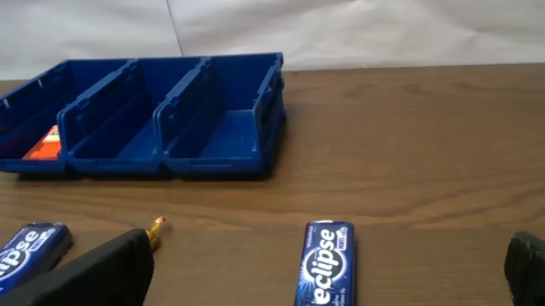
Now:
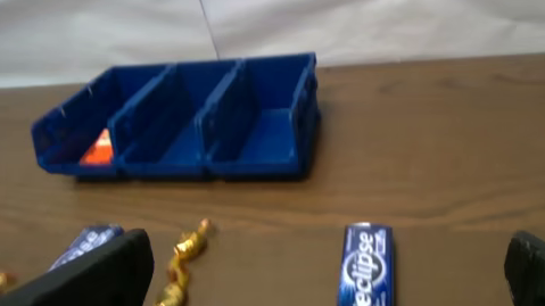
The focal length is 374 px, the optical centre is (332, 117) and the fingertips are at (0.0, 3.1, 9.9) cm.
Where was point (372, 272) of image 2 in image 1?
[332, 268]
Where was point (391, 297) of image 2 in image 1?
[351, 293]
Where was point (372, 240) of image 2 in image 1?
[333, 237]
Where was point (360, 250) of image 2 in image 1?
[320, 247]
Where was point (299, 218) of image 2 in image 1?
[260, 217]
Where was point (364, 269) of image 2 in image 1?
[324, 265]
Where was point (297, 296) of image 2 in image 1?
[254, 295]
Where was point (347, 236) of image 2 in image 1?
[308, 232]
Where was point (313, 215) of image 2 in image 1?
[274, 214]
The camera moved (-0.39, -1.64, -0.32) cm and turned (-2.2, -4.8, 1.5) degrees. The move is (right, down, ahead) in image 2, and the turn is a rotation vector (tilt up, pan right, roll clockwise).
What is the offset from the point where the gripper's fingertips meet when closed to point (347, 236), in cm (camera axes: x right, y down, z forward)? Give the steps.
In image 1: (308, 232)
Lens distortion: small
With the camera's turn undone = (308, 232) rotated by (2.2, 4.8, -1.5) degrees = (342, 216)
Disparity in y = 216 - 236 = -20 px
Pixels from centre = 216 - 117 = 99 px
Depth = (focal length × move down - pixels from centre × move ahead) / disparity = (374 × (-1.64) - 99 × (-0.32)) / (-20) = (-613.36 - (-31.68)) / (-20) = -581.68 / (-20) = 29.1 cm
Right of the camera = (x - centre x) × depth / focal length = (347 - 332) × 29.1 / 374 = 1.2 cm
Down from the camera = (y - centre y) × depth / focal length = (236 - 117) × 29.1 / 374 = 9.3 cm
Offset = (right, down, depth) - fingertips = (1.2, 9.3, 29.1) - (0.0, 3.1, 9.9) = (1.2, 6.2, 19.2) cm
Between the fingers? no
